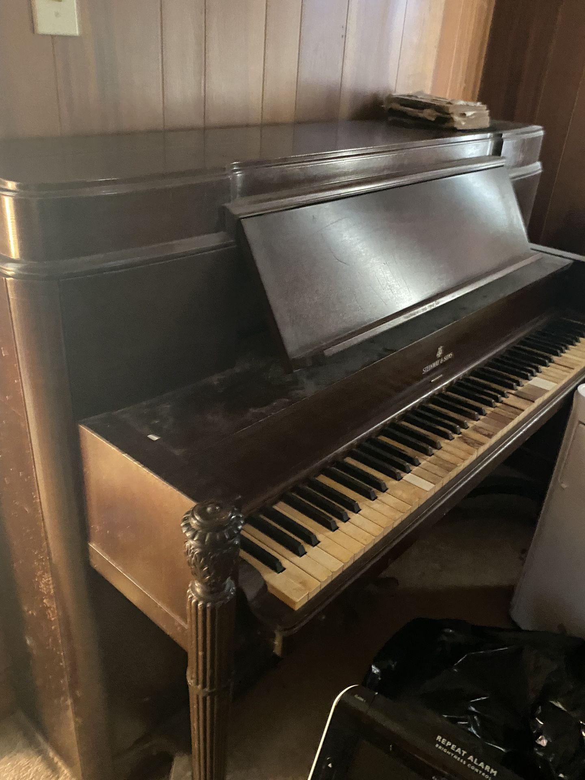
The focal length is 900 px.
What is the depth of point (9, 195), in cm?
88.7
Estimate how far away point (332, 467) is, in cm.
113.4
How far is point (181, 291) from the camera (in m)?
1.030
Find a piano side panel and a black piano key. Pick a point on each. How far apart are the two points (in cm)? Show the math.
Piano side panel: at (137, 533), depth ≈ 98.1 cm
Black piano key: at (276, 534), depth ≈ 101.4 cm
Offset across the image ≈ 15.1 cm
Depth offset = 101.4 - 98.1 = 3.3 cm
Distance = √(offset across the image² + depth offset²) = √(15.1² + 3.3²) = 15.5 cm
